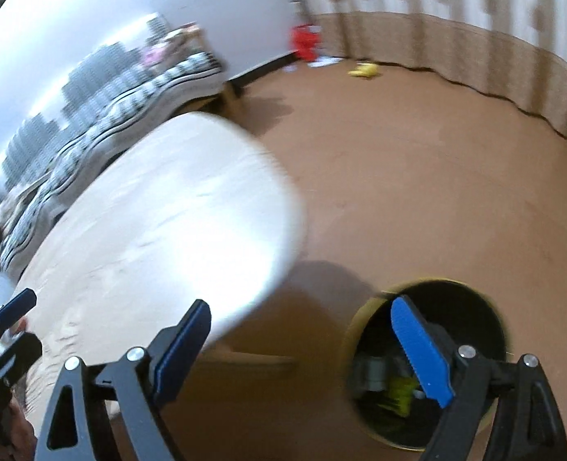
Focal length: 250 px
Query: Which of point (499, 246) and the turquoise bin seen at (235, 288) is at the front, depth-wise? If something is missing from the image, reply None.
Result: None
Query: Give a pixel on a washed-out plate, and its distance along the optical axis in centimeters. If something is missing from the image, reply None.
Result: None
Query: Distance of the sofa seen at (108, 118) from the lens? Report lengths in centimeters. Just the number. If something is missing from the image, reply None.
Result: 87.0
